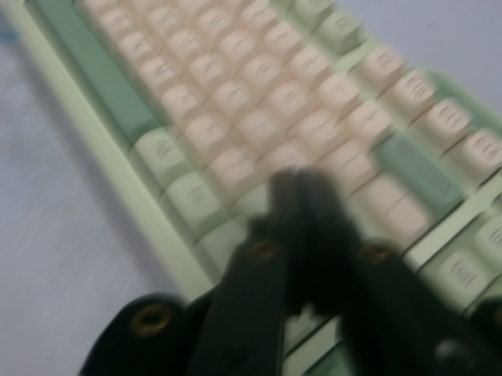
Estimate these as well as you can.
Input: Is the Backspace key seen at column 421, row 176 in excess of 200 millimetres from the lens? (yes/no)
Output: No
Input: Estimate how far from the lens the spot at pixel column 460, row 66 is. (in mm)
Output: 211 millimetres
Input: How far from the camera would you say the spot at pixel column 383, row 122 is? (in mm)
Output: 135 millimetres
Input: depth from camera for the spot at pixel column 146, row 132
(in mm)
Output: 136 millimetres
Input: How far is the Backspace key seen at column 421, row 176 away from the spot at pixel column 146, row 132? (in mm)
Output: 107 millimetres
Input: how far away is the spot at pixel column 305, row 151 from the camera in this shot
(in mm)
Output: 136 millimetres
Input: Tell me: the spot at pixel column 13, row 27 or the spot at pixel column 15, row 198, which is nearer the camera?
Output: The spot at pixel column 15, row 198
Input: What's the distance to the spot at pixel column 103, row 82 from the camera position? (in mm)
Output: 144 millimetres
